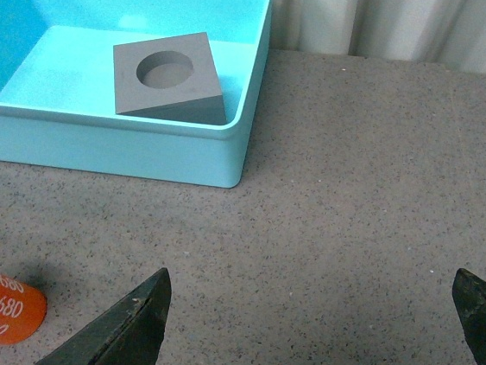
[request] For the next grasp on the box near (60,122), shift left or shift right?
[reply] Left.
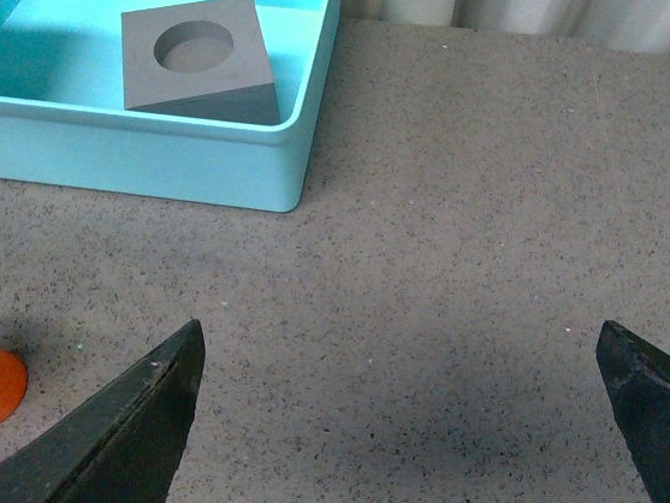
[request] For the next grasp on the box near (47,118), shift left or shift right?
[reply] Left.
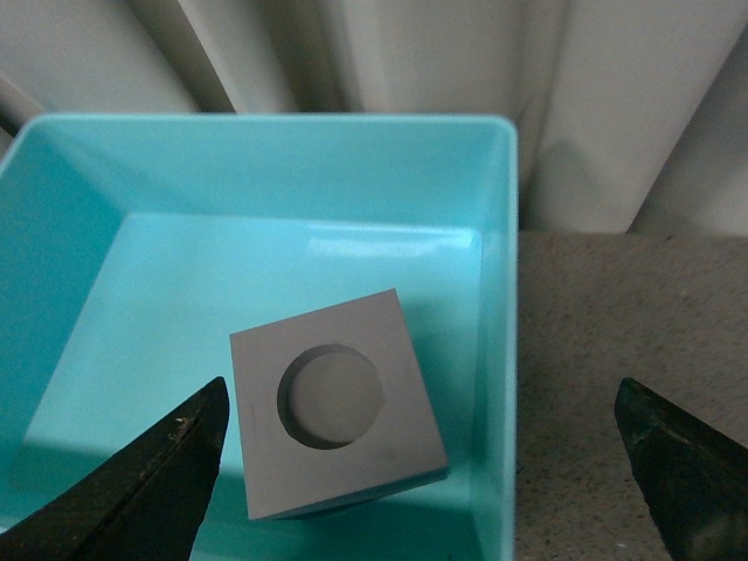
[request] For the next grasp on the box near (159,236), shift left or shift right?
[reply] Left.
